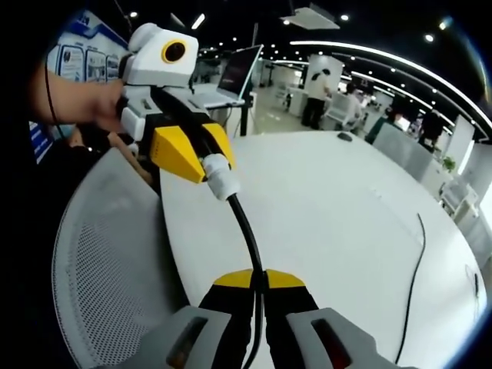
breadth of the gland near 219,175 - 1.8 centimetres
